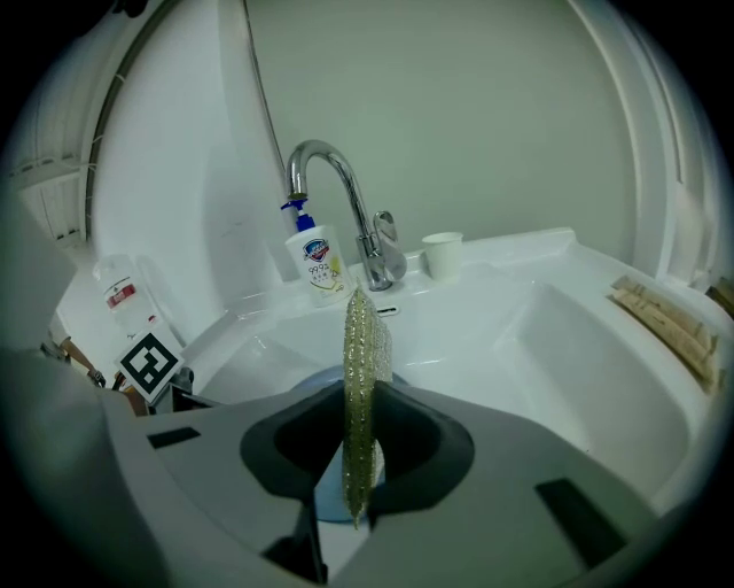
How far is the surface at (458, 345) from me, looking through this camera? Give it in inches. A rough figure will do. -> 12 inches
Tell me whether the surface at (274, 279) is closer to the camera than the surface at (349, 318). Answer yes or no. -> No
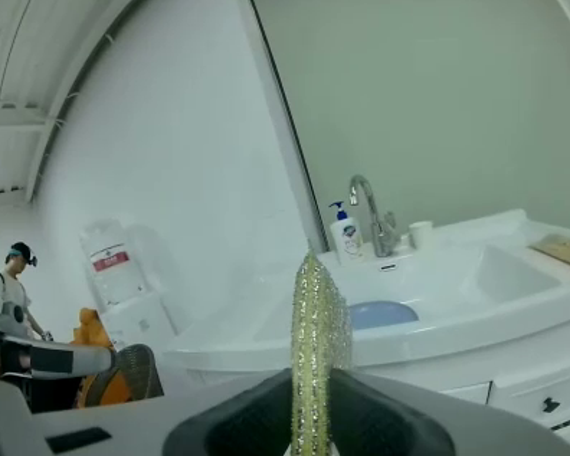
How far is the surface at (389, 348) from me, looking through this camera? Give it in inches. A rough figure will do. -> 9 inches
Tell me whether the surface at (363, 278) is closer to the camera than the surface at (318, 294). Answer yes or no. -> No
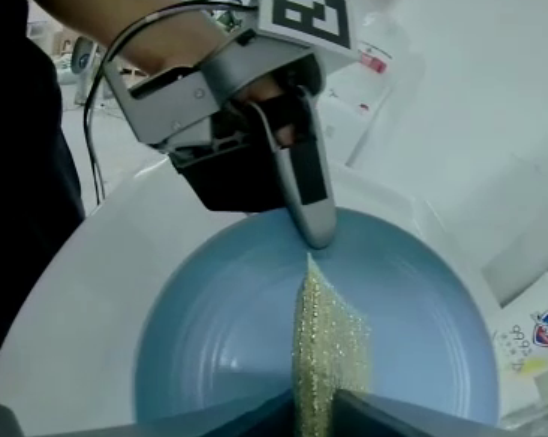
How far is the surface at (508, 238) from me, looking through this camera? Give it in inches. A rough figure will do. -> 10 inches
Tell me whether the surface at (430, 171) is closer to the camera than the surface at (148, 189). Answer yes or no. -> No
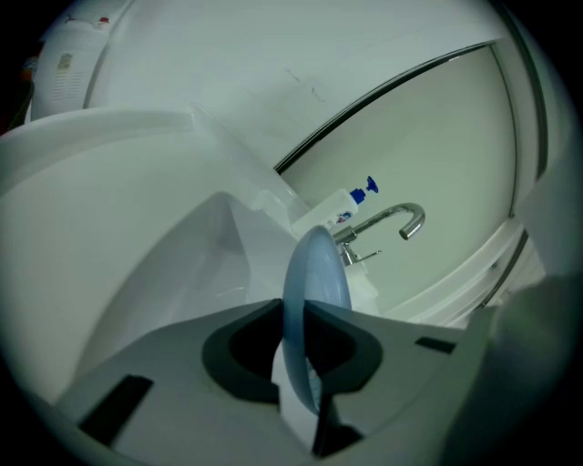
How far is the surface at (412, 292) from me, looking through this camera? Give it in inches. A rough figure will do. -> 37 inches
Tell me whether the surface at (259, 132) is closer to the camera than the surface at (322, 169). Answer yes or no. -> Yes
